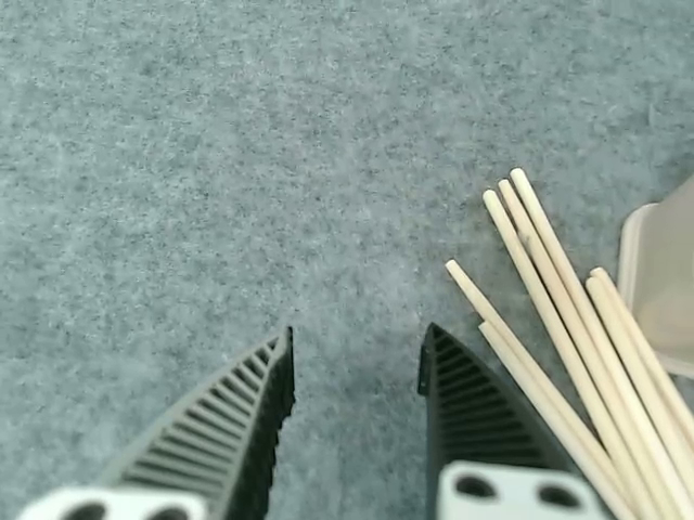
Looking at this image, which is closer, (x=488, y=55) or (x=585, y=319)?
(x=585, y=319)

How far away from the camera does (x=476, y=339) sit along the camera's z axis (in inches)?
7.46

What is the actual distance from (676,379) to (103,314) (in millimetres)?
218

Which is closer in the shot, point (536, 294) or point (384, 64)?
point (536, 294)

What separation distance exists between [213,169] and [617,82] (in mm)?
196

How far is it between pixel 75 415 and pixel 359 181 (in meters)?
0.144

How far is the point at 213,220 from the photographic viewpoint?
0.683 ft

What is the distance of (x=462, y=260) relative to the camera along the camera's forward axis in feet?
0.664

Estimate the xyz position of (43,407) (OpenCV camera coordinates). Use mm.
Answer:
(-111, 54, 181)

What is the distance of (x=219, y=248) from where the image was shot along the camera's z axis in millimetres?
204

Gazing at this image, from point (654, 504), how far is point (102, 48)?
297mm

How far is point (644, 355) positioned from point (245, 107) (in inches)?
7.60

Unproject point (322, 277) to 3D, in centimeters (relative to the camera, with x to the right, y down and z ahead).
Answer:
(-0.9, 0.6, 19.9)

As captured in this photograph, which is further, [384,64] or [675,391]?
[384,64]

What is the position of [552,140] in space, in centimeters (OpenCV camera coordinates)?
(9.5, -5.6, 22.4)

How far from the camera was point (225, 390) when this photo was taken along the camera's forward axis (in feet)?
0.332

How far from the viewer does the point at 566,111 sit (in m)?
0.230

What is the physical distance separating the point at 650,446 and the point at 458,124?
149 mm

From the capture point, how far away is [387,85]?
0.235m

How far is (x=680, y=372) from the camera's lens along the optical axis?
0.173 metres

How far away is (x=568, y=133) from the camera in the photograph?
0.226 m
